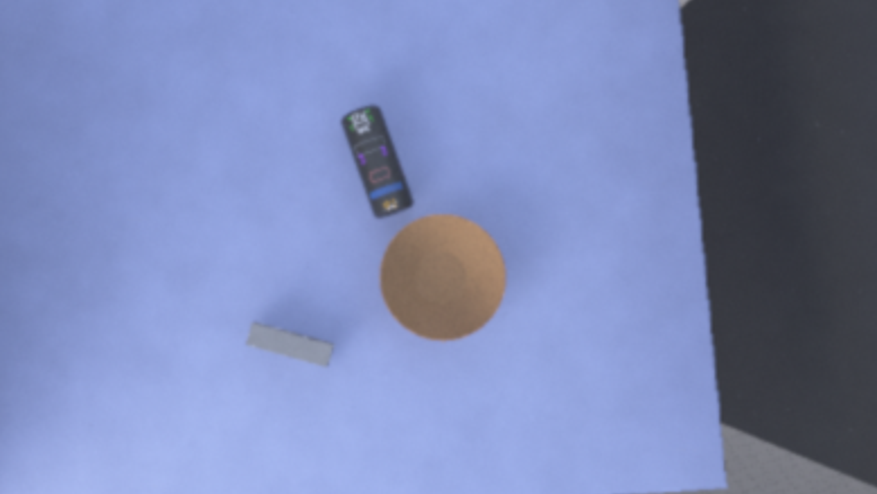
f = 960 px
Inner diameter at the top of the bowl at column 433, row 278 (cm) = 15.0
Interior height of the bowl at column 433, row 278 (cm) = 4.3
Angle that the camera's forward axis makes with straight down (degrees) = 4
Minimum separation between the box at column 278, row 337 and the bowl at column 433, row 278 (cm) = 8.0
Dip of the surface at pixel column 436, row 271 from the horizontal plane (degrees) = 0
